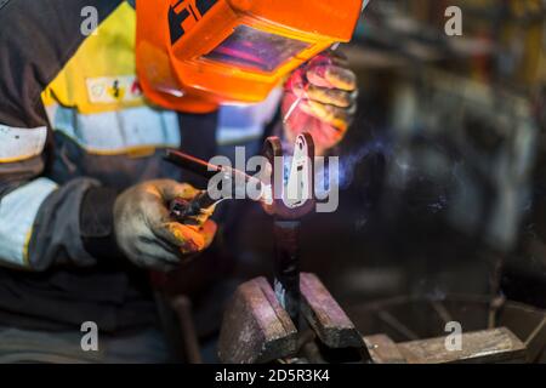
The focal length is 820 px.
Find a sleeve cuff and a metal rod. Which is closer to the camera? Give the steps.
Sleeve cuff: at (98, 223), depth ≈ 100.7 cm
Metal rod: at (288, 267), depth ≈ 90.8 cm
Comparison: 90.8 < 100.7
Closer: metal rod
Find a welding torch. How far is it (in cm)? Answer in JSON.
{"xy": [204, 195], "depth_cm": 89.9}
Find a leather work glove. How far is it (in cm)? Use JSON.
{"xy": [158, 226], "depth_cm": 95.2}
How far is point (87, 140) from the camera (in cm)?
110.2
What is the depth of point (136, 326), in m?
1.20
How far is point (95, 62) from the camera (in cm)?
105.9
